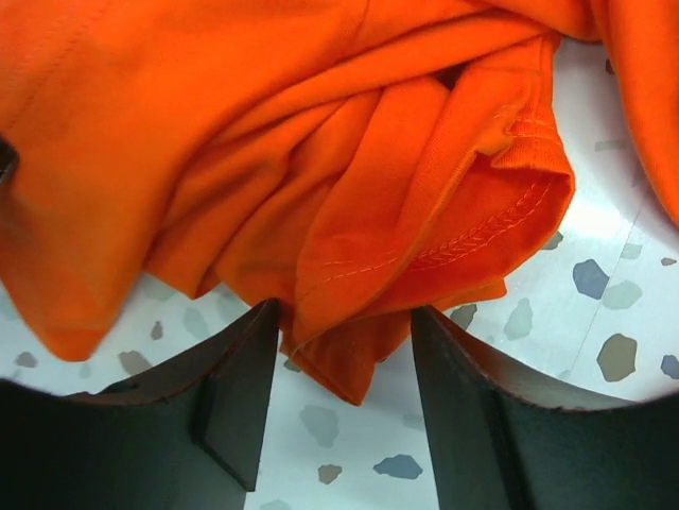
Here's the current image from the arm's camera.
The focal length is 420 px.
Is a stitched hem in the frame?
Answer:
yes
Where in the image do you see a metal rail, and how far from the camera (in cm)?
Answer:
No metal rail in view, so I can't say.
